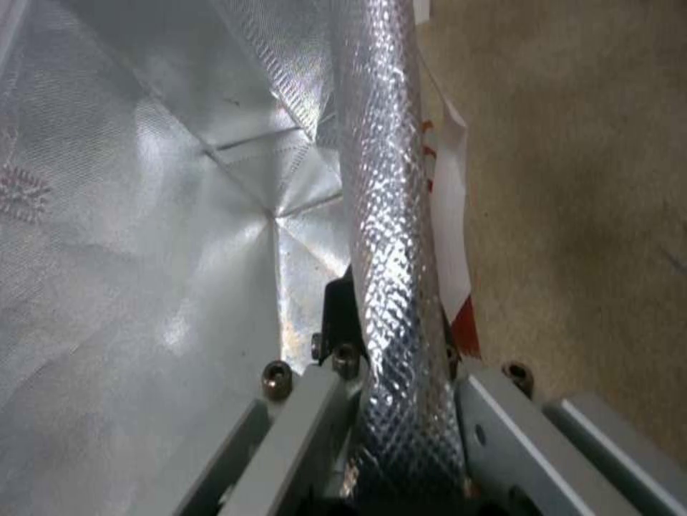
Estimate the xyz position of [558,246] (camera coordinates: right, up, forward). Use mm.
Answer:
(375, 18, 607)

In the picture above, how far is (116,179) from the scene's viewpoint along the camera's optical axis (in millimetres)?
207

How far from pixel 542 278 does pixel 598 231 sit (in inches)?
4.84

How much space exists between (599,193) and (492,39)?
0.412 meters

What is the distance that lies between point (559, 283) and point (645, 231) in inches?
6.37

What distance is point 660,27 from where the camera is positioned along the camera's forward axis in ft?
2.444

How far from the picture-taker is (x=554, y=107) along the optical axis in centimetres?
73.4

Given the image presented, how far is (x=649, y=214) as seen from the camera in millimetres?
591

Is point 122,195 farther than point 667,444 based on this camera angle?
No

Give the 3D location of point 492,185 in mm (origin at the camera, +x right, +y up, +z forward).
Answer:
(294, 113, 690)

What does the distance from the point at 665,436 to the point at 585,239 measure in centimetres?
24.8

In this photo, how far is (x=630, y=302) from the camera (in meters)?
0.542

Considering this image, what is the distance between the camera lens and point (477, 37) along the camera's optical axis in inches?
34.80

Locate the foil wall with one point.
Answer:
(390, 236)

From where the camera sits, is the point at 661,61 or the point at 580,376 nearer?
the point at 580,376

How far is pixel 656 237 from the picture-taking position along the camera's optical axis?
0.573 meters

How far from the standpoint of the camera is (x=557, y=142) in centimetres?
69.6

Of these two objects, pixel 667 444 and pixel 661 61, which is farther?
pixel 661 61
